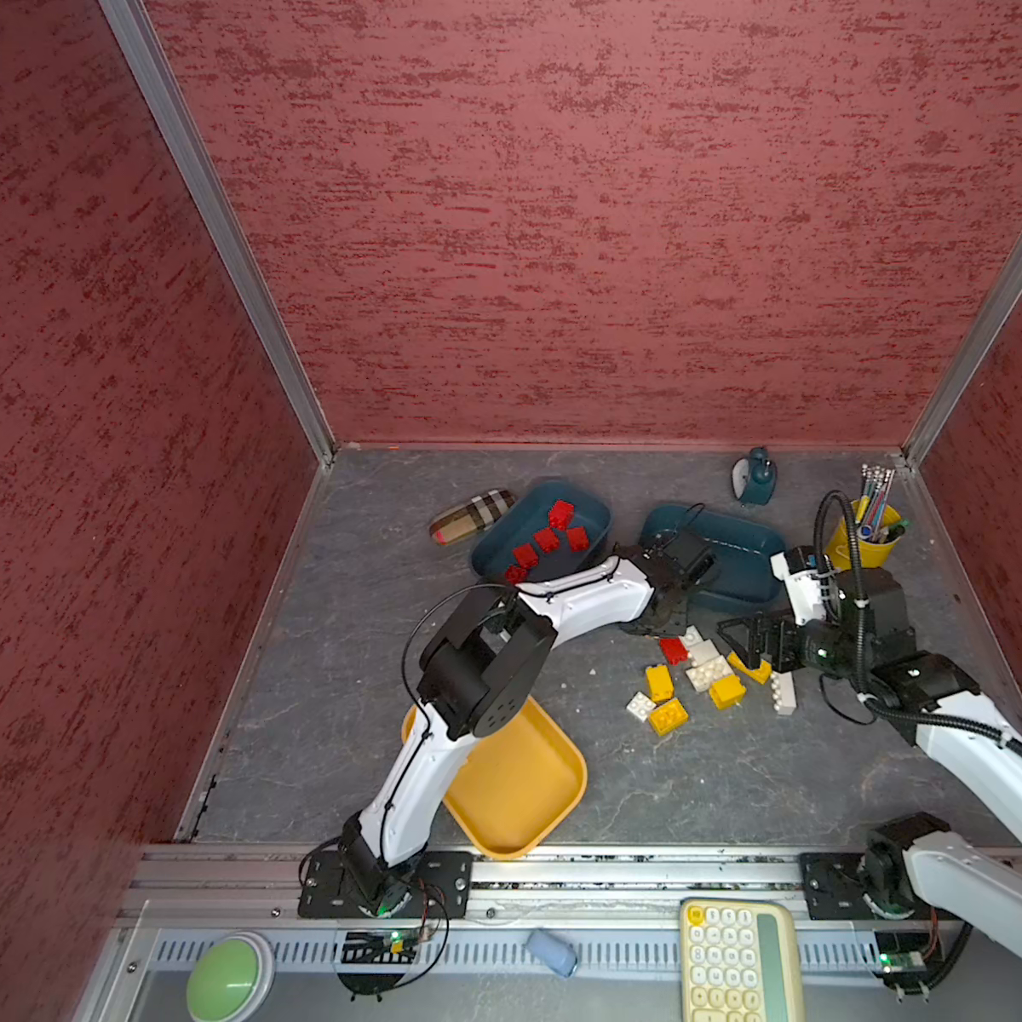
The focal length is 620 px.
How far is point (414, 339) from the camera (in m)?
1.08
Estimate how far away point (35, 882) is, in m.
0.62
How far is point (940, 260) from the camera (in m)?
0.98
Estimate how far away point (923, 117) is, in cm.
82.0
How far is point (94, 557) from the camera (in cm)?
69.2
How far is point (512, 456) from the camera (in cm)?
124.6
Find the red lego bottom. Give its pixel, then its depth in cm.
(561, 513), 109.8 cm
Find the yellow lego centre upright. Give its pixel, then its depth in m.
(659, 682), 0.900 m
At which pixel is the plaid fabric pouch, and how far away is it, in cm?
(470, 516), 109.6 cm
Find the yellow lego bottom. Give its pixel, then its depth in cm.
(667, 718), 88.8 cm
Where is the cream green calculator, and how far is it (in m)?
(740, 957), 0.687 m
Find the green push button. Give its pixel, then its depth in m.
(227, 967), 0.686 m
